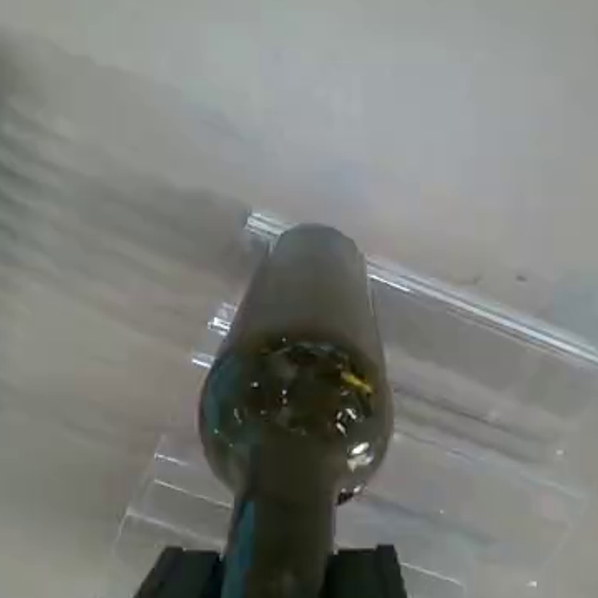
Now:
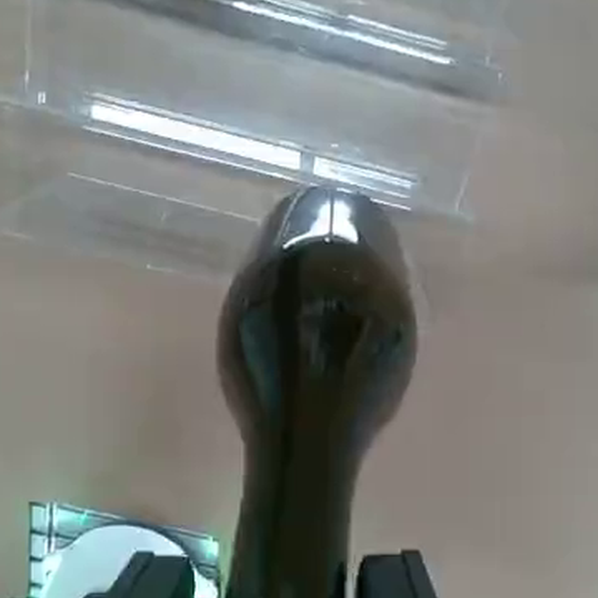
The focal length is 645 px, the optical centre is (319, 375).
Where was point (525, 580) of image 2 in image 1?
out of view
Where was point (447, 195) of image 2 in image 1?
[502, 537]
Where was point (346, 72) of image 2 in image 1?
[428, 433]
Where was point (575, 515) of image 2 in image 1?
out of view
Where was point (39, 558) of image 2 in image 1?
out of view
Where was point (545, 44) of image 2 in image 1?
out of view
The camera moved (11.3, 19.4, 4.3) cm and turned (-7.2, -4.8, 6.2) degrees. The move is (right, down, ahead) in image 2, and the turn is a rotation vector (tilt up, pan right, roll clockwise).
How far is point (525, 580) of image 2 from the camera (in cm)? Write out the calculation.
Same point in image 1: out of view, so can't triangulate
Estimated depth: about 68.9 cm
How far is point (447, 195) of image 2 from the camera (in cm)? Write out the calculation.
Same point in image 1: (502, 537)
Lens distortion: small
Without the rotation = (502, 537) rotated by (7.2, 4.8, -6.2) degrees = (570, 433)
Shift in y = 433 - 195 = 238 px
Pixels from centre = 433 - 375 = 58 px
Depth = (focal length * move down - pixels from centre * move ahead) / shift = (645 * 19.4 - 58 * 4.3) / 238 = (12513 - 249.4) / 238 = 12263.6 / 238 = 51.5 cm
